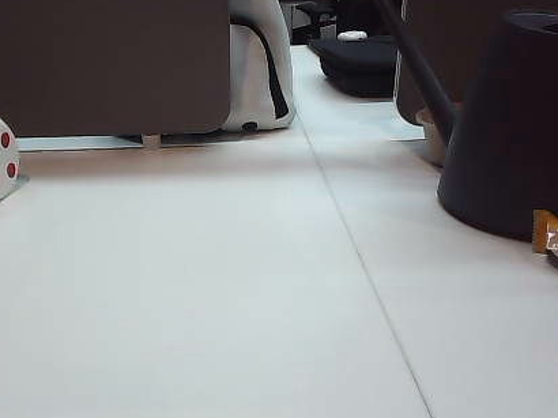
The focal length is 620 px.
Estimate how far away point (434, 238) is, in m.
0.530
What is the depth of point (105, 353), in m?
0.401
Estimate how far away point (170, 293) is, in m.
0.465
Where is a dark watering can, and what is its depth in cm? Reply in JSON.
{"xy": [538, 121], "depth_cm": 49.1}
